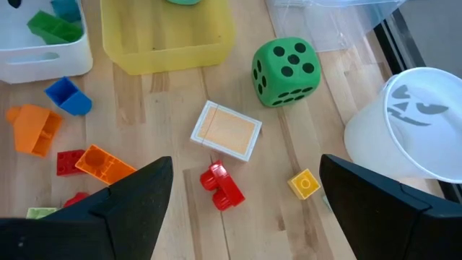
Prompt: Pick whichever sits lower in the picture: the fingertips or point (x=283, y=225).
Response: point (x=283, y=225)

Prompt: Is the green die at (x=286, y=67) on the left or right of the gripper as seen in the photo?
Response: right

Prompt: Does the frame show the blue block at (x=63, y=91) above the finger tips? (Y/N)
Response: Y

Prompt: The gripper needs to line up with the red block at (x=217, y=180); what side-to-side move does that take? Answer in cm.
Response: 2.7 left

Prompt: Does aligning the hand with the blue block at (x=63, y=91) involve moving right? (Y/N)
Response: N

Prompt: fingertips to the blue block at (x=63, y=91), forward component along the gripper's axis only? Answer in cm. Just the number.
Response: 21.3

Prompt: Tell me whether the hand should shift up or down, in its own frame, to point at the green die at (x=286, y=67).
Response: up

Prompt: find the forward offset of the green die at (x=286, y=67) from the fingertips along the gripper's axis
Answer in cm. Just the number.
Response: 23.3

